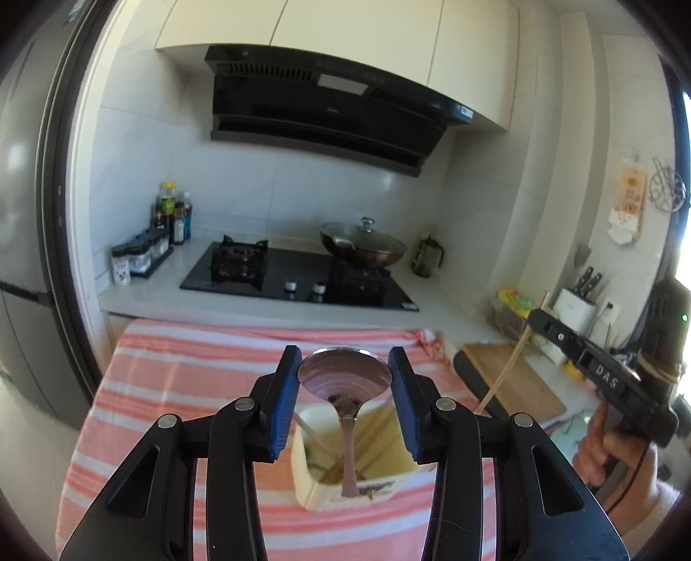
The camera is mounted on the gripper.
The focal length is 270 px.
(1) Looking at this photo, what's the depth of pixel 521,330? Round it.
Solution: 76 centimeters
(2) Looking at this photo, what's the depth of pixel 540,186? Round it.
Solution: 74 centimeters
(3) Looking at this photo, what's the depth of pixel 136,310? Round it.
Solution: 55 centimeters
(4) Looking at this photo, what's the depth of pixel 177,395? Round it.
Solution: 41 centimeters
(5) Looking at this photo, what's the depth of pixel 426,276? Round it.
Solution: 122 centimeters
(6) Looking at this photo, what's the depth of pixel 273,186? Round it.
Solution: 104 centimeters
